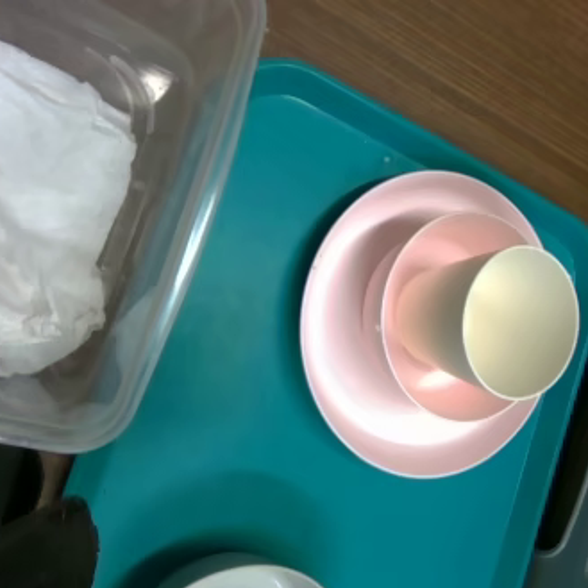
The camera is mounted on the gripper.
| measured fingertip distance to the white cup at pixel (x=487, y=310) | 20 cm |
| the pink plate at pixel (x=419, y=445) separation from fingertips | 27 cm |
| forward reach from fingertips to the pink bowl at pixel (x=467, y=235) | 25 cm |
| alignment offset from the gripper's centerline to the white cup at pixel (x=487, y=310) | right: 5 cm, then down: 5 cm |
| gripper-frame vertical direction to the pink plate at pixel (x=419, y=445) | down |
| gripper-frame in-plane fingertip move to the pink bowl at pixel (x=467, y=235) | right: 5 cm, then down: 3 cm |
